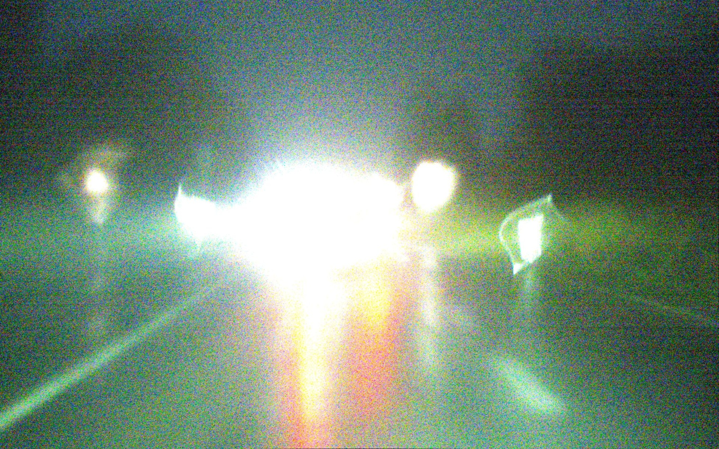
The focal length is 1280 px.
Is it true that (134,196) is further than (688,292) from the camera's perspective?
Yes

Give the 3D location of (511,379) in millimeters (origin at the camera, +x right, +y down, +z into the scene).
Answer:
(1338, 1374, 11104)

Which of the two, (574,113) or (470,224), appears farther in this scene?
(470,224)

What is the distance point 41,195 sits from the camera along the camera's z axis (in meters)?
53.9

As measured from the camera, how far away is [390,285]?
24.5m

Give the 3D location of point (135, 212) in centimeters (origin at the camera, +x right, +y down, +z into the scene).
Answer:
(-944, -30, 5466)

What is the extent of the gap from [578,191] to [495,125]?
9.35 meters

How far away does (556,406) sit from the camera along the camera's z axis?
32.3 feet

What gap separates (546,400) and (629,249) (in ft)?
91.8

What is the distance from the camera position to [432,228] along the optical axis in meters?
54.5

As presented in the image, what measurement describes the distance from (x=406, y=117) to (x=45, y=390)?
44812mm

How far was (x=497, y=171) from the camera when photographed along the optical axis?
179 feet

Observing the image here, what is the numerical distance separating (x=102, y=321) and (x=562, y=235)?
1012 inches

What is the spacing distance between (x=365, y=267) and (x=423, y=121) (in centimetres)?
3052

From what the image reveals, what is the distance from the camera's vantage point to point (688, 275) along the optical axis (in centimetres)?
2877

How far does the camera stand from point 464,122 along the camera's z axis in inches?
2137

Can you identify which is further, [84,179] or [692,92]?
[84,179]

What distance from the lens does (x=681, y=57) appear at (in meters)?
36.0

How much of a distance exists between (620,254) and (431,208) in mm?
18375

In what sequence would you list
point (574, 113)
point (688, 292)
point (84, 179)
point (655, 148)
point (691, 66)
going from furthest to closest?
point (84, 179) > point (574, 113) > point (655, 148) > point (691, 66) > point (688, 292)

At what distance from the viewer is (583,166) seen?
4505cm

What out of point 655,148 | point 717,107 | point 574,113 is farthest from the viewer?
point 574,113

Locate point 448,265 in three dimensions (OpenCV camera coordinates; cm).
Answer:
(385, 193, 5441)
